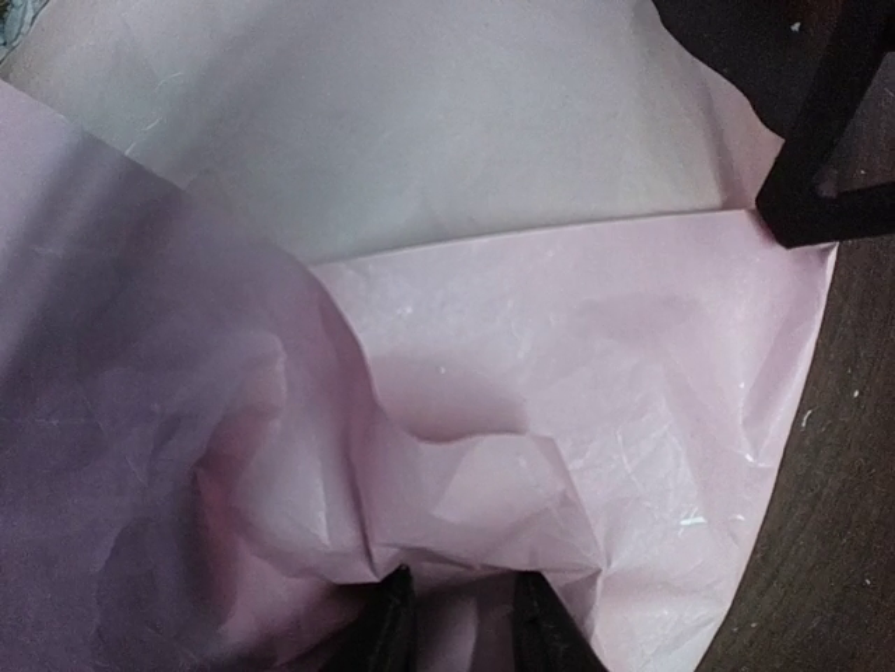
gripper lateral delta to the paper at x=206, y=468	left: 5.2 cm
